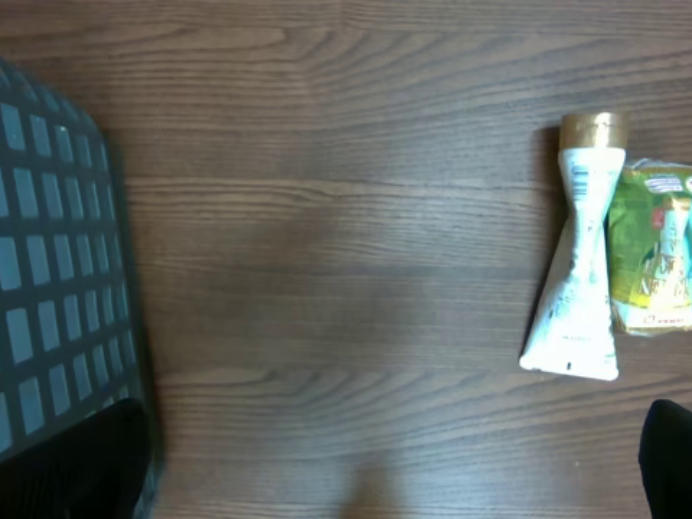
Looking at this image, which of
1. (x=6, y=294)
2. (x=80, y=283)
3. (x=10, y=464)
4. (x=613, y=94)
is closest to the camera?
(x=10, y=464)

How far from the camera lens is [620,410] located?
0.390 meters

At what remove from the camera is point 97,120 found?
41.1cm

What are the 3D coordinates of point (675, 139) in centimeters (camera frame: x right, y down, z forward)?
(27.8, -10.2, 37.0)

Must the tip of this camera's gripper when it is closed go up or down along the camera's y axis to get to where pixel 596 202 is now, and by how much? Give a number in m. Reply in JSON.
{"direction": "up", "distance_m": 0.076}

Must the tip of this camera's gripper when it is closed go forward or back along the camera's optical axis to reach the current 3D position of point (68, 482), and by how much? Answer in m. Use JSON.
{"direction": "back", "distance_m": 0.020}

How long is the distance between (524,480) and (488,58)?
0.367 metres

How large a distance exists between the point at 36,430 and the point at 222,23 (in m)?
0.323

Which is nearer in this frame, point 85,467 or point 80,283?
point 85,467

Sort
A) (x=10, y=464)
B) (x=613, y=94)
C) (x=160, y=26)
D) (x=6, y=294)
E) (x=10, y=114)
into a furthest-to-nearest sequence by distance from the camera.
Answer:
(x=160, y=26)
(x=613, y=94)
(x=10, y=114)
(x=6, y=294)
(x=10, y=464)

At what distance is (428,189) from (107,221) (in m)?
0.247

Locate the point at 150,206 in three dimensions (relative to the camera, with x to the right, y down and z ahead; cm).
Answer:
(-16.4, -4.5, 41.2)

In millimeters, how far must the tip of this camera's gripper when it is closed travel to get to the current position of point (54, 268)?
256

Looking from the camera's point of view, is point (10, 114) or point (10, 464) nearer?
point (10, 464)

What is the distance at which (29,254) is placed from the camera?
262mm

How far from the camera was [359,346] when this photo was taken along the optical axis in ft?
1.330

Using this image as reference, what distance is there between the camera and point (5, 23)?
412 millimetres

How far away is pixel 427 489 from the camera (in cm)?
41.0

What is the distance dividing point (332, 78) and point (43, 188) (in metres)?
0.224

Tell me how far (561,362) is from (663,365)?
0.101 metres

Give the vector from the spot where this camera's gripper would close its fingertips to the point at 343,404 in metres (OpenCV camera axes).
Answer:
(-0.009, 0.093, 0.316)

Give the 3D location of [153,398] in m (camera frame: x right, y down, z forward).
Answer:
(-0.167, 0.122, 0.423)

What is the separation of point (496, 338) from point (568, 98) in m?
0.211

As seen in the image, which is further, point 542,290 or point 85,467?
point 542,290

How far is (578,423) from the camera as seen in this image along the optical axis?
1.292 ft

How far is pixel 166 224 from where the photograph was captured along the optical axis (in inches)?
16.21

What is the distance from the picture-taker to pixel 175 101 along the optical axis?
404 millimetres
